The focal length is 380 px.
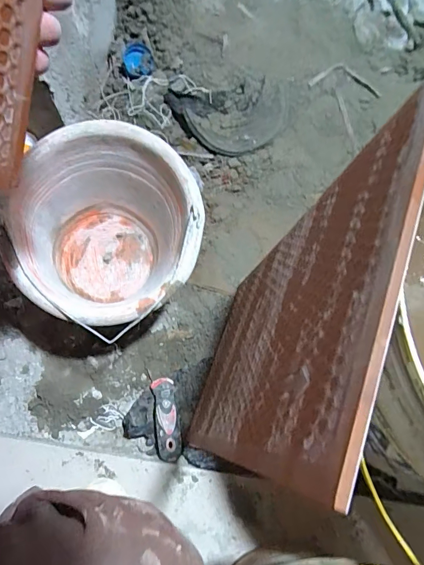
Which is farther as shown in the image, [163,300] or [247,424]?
[163,300]

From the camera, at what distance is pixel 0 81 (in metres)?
0.230

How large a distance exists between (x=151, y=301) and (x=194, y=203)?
13.6 cm

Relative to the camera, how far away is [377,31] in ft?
2.735

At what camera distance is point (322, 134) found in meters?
0.733

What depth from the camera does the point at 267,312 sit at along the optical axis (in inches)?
15.24

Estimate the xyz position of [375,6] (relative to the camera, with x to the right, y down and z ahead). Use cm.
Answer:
(30.2, -52.1, 84.6)

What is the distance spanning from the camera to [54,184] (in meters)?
0.526

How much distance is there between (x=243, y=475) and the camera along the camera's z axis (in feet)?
1.601

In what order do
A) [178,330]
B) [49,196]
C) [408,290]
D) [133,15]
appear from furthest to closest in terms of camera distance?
[133,15]
[178,330]
[49,196]
[408,290]

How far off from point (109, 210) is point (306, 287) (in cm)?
42.8

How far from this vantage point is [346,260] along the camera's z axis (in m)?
0.253

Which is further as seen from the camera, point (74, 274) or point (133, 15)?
point (133, 15)

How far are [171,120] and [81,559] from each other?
2.456ft

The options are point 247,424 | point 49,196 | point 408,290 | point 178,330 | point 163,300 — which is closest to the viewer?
point 247,424

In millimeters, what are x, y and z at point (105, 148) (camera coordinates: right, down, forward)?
(-147, -178, 523)

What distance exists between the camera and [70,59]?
0.607m

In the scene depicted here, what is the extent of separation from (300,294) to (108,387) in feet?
1.211

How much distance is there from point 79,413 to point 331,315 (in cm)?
43.5

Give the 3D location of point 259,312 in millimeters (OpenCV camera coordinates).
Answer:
(47, 34, 416)

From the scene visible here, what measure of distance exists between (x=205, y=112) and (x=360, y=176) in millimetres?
516

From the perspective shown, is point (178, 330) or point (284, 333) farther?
point (178, 330)

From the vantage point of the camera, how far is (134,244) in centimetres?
63.0
